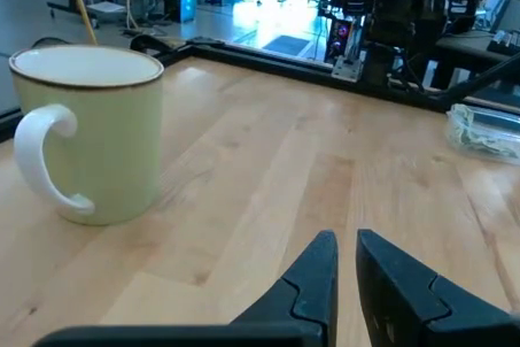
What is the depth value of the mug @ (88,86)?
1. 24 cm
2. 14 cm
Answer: 1
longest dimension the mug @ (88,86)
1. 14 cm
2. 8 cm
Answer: 1
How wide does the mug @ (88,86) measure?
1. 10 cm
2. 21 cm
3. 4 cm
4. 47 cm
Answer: 1
